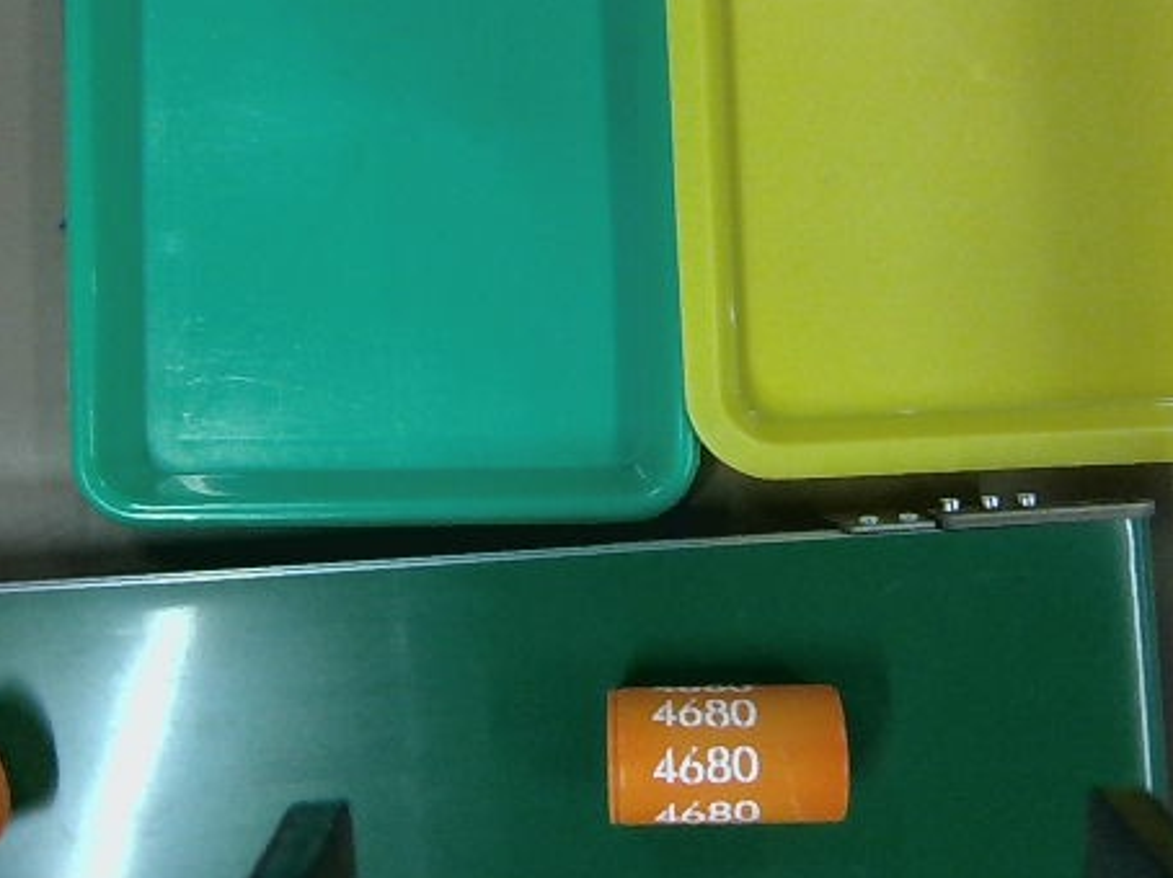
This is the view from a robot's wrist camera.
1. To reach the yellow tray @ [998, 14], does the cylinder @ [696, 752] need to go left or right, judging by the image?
Right.
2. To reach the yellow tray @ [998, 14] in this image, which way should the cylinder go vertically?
Up.
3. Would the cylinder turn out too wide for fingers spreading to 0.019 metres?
Yes.
